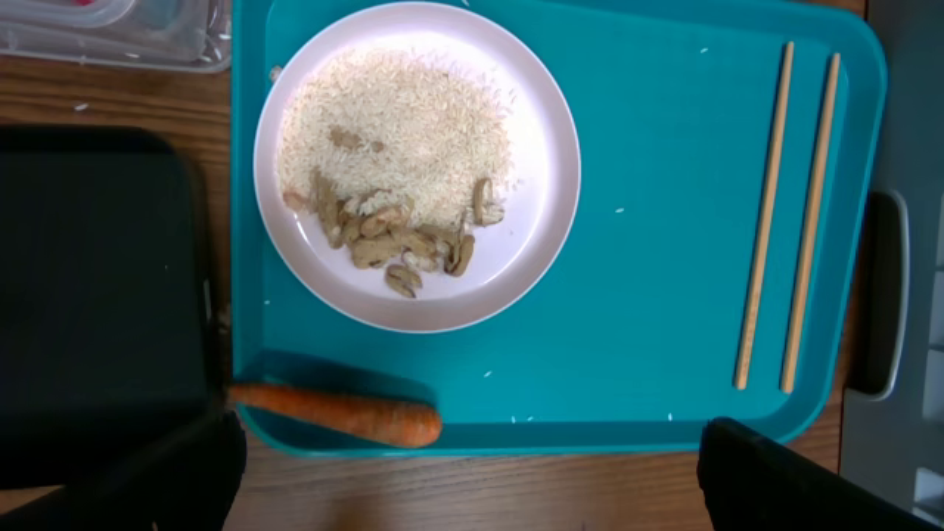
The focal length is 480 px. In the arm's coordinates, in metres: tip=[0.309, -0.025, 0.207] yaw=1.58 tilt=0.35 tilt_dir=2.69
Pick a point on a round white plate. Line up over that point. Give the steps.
Round white plate: at (428, 28)
Spot straight below the gripper: (420, 277)
Error right in the picture ~ 0.006 m
Error up in the picture ~ 0.141 m
Picture right, in the arm's axes = (cos(yaw), sin(yaw)) = (cos(1.58), sin(1.58)) = (-0.009, 1.000)
Picture up, in the arm's axes = (-sin(yaw), cos(yaw)) = (-1.000, -0.009)
Move = error right * picture right + error up * picture up = 0.006 * (-0.009, 1.000) + 0.141 * (-1.000, -0.009) = (-0.141, 0.005) m
Target = tip + move = (0.309, -0.025) + (-0.141, 0.005) = (0.168, -0.020) m
Distance to move = sqrt((-0.141)**2 + 0.005**2) = 0.141 m
Lined up before the move (within 0.02 m)? 0.141 >= 0.02, so no
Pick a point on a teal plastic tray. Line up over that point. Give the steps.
Teal plastic tray: at (595, 370)
Spot straight below the gripper: (420, 277)
Error right in the picture ~ 0.120 m
Error up in the picture ~ -0.071 m
Picture right, in the arm's axes = (cos(yaw), sin(yaw)) = (cos(1.58), sin(1.58)) = (-0.009, 1.000)
Picture up, in the arm's axes = (-sin(yaw), cos(yaw)) = (-1.000, -0.009)
Move = error right * picture right + error up * picture up = 0.120 * (-0.009, 1.000) + (-0.071) * (-1.000, -0.009) = (0.070, 0.121) m
Target = tip + move = (0.309, -0.025) + (0.070, 0.121) = (0.379, 0.096) m
Distance to move = sqrt(0.070**2 + 0.121**2) = 0.140 m
Lined up before the move (within 0.02 m)? 0.140 >= 0.02, so no
